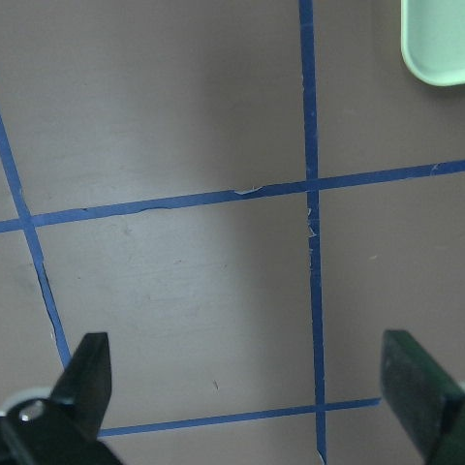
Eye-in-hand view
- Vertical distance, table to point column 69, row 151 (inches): 0.0
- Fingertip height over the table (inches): 8.9
